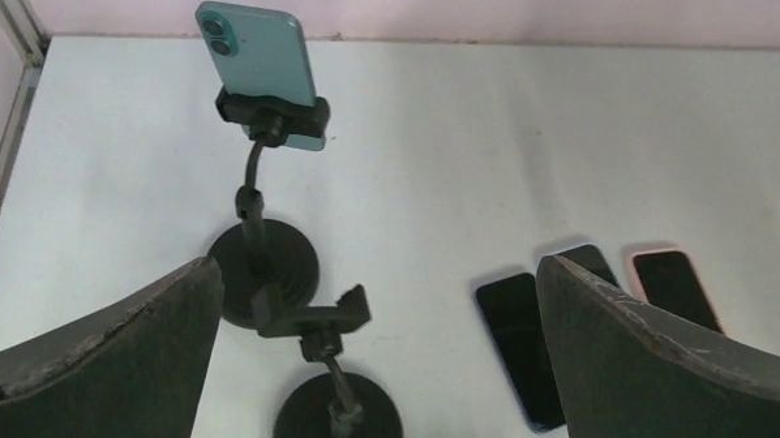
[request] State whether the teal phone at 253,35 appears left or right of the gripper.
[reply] left
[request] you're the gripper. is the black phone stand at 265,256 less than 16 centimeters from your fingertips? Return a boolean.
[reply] false
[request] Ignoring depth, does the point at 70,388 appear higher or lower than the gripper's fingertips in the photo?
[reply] lower
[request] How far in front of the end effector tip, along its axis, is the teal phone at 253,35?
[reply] 23.3 centimeters
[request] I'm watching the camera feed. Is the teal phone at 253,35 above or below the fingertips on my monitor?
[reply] above
